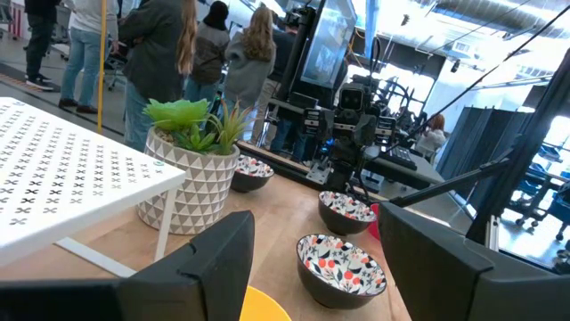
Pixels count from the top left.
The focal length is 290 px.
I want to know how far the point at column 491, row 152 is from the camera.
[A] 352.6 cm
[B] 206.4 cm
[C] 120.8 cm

[A]

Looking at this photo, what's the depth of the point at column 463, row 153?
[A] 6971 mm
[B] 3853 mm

[B]

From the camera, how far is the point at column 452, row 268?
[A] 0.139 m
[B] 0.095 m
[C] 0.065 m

[C]

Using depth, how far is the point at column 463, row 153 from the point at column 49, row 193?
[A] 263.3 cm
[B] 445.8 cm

[B]

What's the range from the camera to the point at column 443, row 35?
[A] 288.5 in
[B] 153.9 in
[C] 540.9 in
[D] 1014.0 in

[B]

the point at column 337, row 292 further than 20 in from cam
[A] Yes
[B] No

[B]

